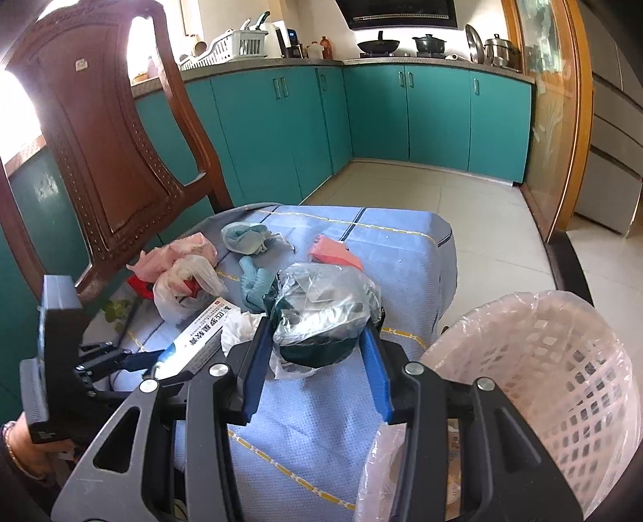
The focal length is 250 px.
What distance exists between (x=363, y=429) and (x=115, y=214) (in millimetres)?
411

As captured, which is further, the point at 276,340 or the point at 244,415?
the point at 276,340

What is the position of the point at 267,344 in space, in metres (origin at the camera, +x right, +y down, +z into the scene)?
(-0.022, 0.036, 0.101)

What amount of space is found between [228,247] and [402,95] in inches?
60.69

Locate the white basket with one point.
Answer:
(563,385)

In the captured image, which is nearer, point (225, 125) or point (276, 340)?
point (276, 340)

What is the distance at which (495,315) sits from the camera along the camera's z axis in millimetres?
152

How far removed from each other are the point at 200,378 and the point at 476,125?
5.742 feet

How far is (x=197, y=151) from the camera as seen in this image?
0.406 m

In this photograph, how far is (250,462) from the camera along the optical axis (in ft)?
0.465

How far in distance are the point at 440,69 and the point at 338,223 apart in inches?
57.86

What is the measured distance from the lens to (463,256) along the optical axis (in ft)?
2.949

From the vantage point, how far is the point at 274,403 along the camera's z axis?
0.182m

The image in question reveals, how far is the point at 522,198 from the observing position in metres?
1.161

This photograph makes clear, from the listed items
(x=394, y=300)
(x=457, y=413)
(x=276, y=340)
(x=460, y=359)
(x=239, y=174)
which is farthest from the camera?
(x=239, y=174)

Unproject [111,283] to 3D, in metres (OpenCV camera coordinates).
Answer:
(-0.321, 0.036, 0.285)

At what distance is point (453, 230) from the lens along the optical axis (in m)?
1.023

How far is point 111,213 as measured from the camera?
10.52 inches

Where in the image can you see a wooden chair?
(100, 152)
